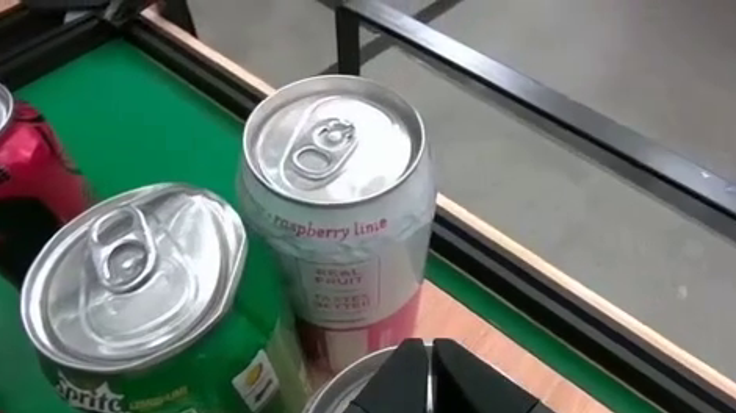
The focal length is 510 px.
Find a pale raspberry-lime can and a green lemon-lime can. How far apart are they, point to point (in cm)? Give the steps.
Pale raspberry-lime can: at (340, 219), depth ≈ 14.2 cm
Green lemon-lime can: at (160, 327), depth ≈ 11.7 cm
Offset across the image ≈ 4.8 cm
Depth offset = 14.2 − 11.7 = 2.5 cm
Distance = √(offset across the image² + depth offset²) = √(4.8² + 2.5²) = 5.4 cm
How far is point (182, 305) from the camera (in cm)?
12.0
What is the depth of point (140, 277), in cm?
12.0
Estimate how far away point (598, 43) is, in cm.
187.1
